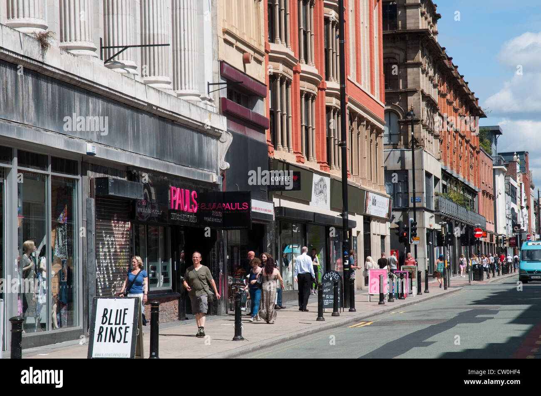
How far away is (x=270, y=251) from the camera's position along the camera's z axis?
91.3 feet

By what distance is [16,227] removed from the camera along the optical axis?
14289 millimetres

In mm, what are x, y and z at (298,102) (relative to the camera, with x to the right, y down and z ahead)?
(1133, -3878, 31641)

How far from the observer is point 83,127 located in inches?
648

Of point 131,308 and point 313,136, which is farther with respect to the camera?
point 313,136

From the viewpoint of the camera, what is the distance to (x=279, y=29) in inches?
1192

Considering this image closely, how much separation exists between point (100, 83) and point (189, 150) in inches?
213

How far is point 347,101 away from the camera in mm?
37844

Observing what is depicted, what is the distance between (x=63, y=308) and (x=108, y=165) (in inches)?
140

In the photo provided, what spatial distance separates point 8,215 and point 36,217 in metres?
1.01

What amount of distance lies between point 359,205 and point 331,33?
8.94m

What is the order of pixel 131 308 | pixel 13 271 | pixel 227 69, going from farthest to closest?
pixel 227 69, pixel 13 271, pixel 131 308

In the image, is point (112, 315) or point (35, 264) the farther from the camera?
point (35, 264)

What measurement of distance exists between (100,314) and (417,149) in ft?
162

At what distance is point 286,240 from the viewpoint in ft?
101

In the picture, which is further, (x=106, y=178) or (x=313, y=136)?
(x=313, y=136)

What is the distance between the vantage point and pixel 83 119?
54.1ft

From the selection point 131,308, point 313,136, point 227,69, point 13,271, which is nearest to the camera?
point 131,308

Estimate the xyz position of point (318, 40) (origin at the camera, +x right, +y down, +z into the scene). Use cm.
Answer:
(211, -699, 3478)

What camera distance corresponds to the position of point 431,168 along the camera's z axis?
62000mm

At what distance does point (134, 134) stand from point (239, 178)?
22.3 feet

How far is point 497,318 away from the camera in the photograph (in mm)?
19453
